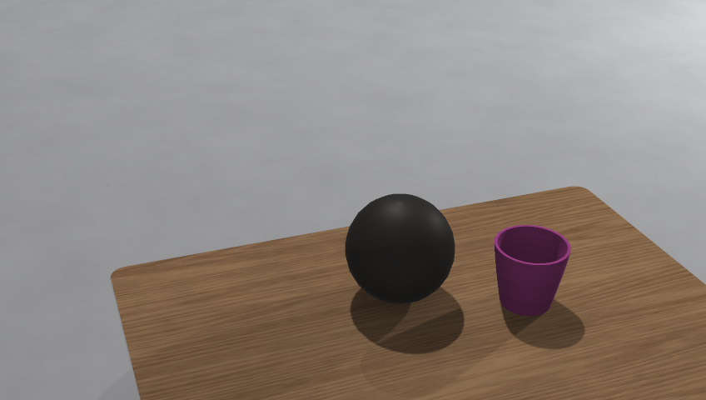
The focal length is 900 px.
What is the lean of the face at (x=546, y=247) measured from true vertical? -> 9 degrees.
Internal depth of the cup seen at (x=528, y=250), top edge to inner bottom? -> 3 cm.
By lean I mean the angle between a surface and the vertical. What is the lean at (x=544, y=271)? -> 7 degrees.
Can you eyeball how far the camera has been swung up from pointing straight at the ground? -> 61 degrees.
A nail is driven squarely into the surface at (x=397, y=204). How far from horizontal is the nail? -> 82 degrees.
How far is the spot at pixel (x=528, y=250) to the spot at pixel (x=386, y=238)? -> 10 cm.
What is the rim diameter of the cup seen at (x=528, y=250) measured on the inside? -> 4 cm.
